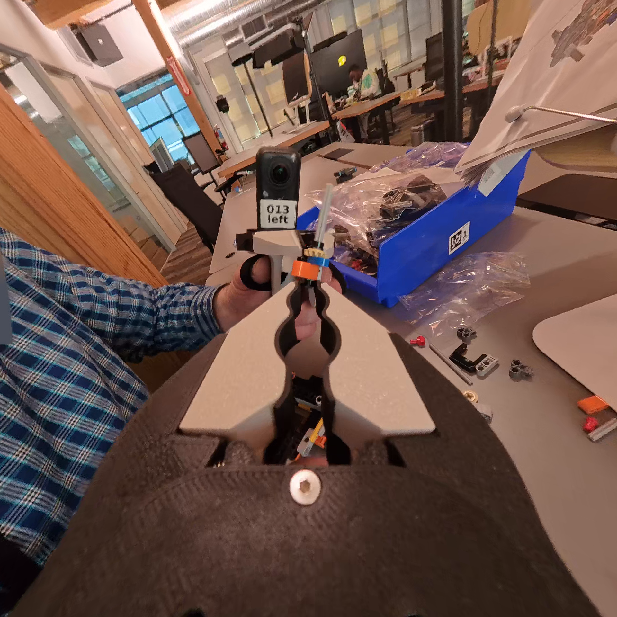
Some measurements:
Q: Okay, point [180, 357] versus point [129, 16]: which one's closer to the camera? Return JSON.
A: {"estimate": "point [180, 357]"}
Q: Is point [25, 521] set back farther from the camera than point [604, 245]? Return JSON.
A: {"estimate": false}
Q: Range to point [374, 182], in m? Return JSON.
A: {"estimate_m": 0.35}
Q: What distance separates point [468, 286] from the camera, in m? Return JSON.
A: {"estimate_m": 0.31}
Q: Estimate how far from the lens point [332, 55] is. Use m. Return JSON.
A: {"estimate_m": 4.85}
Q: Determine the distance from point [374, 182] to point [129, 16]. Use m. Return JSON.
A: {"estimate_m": 6.54}
